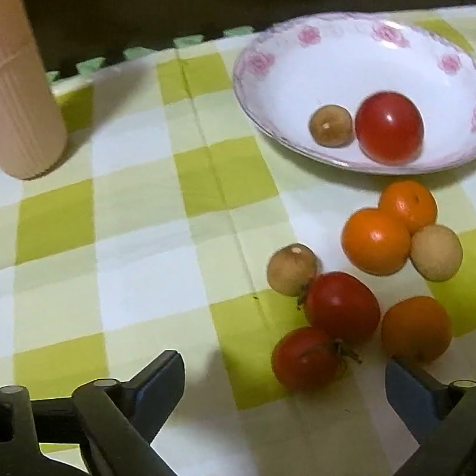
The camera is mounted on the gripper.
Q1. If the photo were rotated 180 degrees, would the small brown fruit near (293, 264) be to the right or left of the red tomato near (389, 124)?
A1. right

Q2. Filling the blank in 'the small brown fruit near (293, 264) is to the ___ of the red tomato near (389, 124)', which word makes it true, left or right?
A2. left

